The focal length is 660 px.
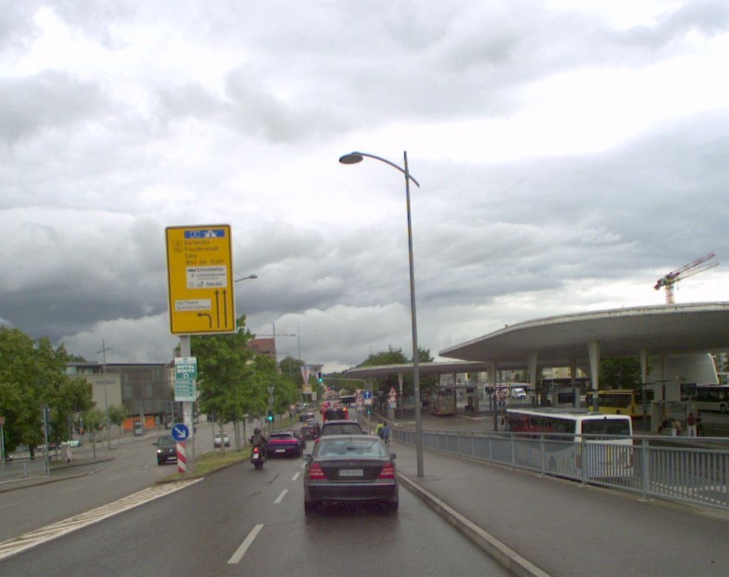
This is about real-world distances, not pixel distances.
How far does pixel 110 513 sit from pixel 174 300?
12217 mm

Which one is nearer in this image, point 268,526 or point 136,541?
point 136,541

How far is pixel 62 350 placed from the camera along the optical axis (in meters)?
58.7

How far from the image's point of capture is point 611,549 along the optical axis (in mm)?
6361

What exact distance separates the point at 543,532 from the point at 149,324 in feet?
58.6

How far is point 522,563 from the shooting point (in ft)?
20.0

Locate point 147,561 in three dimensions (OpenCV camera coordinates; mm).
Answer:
(-2493, 3048, 6924)

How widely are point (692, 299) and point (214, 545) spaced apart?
92.0ft

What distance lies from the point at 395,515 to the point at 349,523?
3.49ft

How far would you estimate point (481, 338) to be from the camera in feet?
143

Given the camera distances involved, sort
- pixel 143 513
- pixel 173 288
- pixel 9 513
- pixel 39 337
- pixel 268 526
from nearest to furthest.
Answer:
pixel 268 526
pixel 143 513
pixel 9 513
pixel 173 288
pixel 39 337

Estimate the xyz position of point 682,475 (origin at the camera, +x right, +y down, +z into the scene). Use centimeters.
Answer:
(440, 259, 907)

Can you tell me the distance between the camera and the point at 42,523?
11383 millimetres

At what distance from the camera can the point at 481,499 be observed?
11.1 m

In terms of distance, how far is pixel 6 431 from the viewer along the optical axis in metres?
47.5

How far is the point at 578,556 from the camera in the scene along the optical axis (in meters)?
6.19

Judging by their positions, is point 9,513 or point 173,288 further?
point 173,288

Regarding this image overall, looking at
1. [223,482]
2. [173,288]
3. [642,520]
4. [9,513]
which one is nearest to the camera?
[642,520]

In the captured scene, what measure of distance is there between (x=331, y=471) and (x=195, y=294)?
1372cm

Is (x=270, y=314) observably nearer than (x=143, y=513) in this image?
No

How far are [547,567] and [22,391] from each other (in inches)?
2070

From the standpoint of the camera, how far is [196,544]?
320 inches

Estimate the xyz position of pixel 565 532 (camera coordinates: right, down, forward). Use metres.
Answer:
(2.39, 2.87, 7.57)
